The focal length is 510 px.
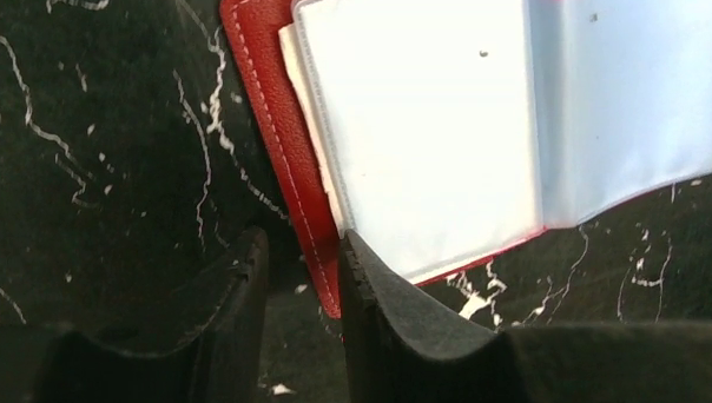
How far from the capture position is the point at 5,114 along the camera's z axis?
11.1 cm

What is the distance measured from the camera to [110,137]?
0.121 metres

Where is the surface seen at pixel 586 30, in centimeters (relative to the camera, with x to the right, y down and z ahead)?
(6.5, -4.8, 14.7)

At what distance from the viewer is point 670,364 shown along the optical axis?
0.035m

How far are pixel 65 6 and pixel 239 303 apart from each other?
7.6cm

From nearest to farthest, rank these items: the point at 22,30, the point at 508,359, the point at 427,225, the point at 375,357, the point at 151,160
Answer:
the point at 508,359 → the point at 375,357 → the point at 22,30 → the point at 151,160 → the point at 427,225

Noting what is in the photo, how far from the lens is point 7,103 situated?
0.110 metres

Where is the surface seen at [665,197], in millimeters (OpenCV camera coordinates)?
(113, -2, 197)

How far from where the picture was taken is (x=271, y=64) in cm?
12.6

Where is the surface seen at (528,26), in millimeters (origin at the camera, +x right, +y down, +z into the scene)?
(47, -49, 144)

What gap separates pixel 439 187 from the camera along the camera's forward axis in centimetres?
15.7

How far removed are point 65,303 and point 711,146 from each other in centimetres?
21.4

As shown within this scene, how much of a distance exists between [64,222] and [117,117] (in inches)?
1.28

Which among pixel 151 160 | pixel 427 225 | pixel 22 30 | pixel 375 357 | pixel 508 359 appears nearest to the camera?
pixel 508 359

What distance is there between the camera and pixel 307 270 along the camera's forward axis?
0.160 meters

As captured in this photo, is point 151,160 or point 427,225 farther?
point 427,225

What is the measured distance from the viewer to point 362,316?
0.089 m

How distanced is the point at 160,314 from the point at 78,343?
4.8cm

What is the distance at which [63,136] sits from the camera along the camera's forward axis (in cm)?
11.8

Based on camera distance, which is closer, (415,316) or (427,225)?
(415,316)

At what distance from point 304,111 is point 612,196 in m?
0.110

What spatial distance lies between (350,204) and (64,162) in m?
0.078

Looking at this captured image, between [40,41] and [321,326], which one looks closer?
[40,41]
